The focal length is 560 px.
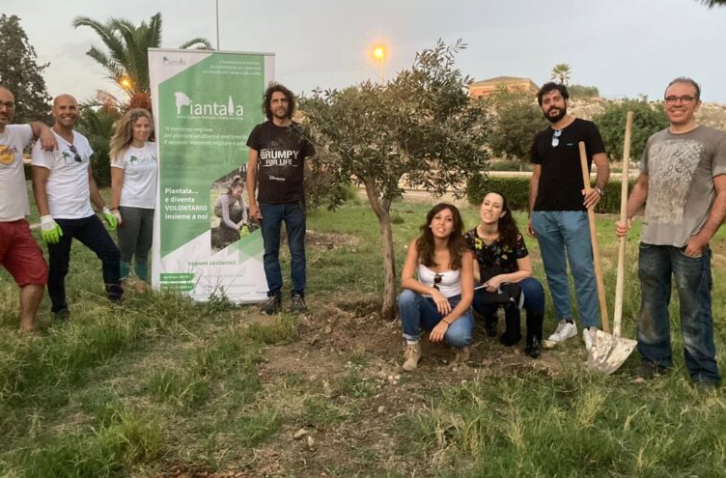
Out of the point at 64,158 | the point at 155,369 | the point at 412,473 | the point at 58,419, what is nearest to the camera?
the point at 412,473

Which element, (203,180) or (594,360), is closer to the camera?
(594,360)

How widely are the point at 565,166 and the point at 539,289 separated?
970 millimetres

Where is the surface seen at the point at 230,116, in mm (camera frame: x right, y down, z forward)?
(-1313, -1212, 5533)

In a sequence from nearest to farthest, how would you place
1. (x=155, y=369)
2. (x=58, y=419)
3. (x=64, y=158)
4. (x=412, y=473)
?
(x=412, y=473) → (x=58, y=419) → (x=155, y=369) → (x=64, y=158)

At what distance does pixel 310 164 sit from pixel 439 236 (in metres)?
1.60

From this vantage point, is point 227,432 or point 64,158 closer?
point 227,432

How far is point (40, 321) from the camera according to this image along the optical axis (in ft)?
15.5

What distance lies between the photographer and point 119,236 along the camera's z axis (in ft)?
17.7

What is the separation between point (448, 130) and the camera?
431cm

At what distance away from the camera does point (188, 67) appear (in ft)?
17.7

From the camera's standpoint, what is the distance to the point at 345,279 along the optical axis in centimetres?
681

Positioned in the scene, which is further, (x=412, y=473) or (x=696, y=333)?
(x=696, y=333)

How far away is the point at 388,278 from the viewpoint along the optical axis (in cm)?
491

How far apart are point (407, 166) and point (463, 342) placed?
1.39 m

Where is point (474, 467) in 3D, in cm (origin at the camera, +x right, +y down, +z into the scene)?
(53, 109, 270)

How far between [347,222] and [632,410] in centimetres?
1075

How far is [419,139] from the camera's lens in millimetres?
4342

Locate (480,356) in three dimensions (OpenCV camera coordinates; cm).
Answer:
(86, 87, 418)

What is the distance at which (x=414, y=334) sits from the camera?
3954 mm

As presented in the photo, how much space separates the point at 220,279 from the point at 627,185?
376cm

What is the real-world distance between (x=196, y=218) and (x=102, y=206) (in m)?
0.87

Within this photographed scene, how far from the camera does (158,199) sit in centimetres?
547
